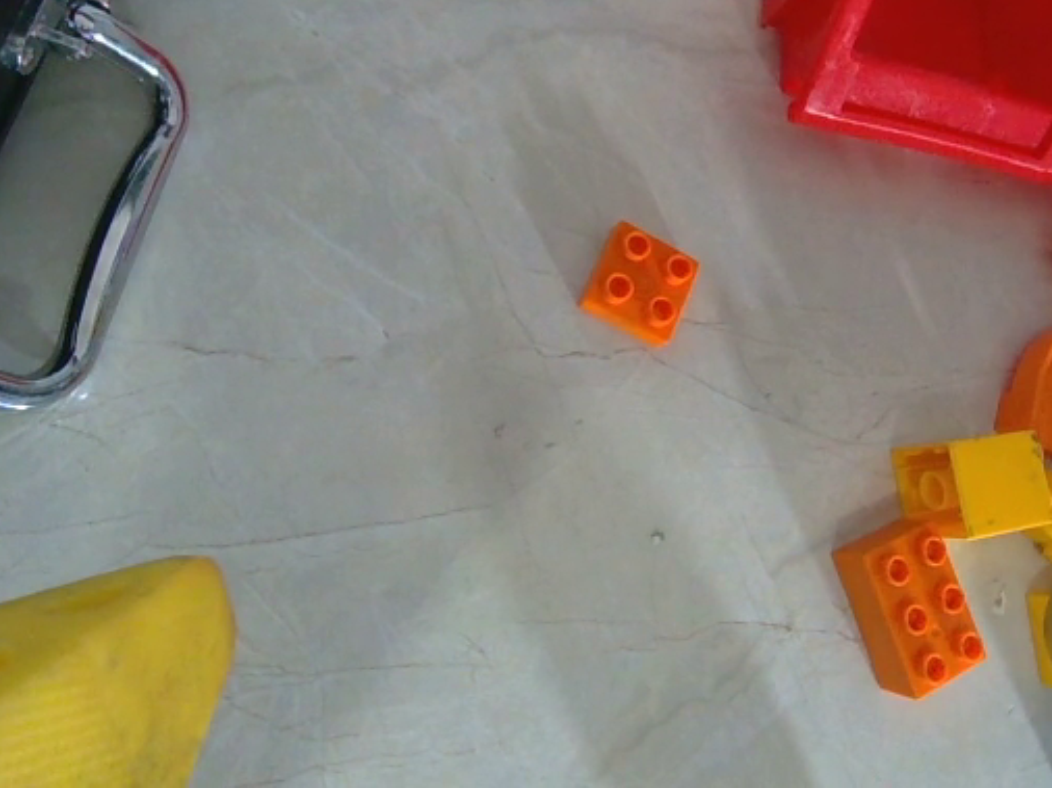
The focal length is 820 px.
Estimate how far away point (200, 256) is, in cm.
23.3
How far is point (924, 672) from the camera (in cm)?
25.3
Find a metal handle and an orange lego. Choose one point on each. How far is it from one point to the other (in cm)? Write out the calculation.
Metal handle: pixel (94, 34), depth ≈ 21.1 cm
Orange lego: pixel (639, 287), depth ≈ 26.6 cm
Gap across the image ≈ 15.7 cm
Depth gap = 26.6 - 21.1 = 5.5 cm
Distance = √(gap across the image² + depth gap²) = √(15.7² + 5.5²) = 16.6 cm
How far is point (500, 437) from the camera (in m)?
0.249
